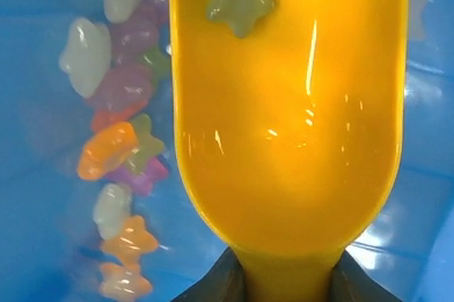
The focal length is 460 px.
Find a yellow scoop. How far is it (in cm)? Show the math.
Location: (290, 110)
Opposite edges: (185, 186), (390, 186)
Apparent span = 390 - 185 = 205 px
True span: about 5.4 cm
Depth = focal length * true span / apparent span = 460 * 5.4 / 205 = 12.1 cm
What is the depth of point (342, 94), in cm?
12.0
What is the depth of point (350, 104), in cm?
11.9
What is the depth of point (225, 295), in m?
0.10
